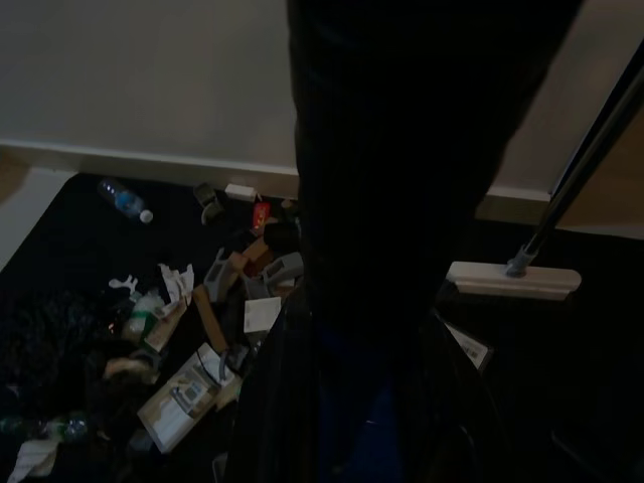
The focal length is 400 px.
Query: Pixel (294, 328): less than 4 inches from camera? True or false?
Result: True
Query: What distance is pixel (3, 221) from the camera at? Roughly is fine. Say it as you would aloud.
Result: Thirty-eight inches
Query: Can you estimate how far pixel (569, 287) is from pixel (294, 328)? Roughly is fine. Say it as you would aloud.
Result: Thirty inches
Query: I'd like the distance from the camera to pixel (73, 336). Roughly is fine. Say it as you would aloud.
Result: Twenty-seven inches
Query: Say how far pixel (3, 221) is from pixel (131, 469). Roughly is fine. Say it as you would aloud.
Result: Twenty-eight inches
Query: Which one is deeper in the image, pixel (92, 178) or pixel (569, 287)?
Result: Pixel (92, 178)
Query: What distance separates pixel (9, 338) from the camera? Roughly is fine. Say it as you would aloud.
Result: Twenty-eight inches
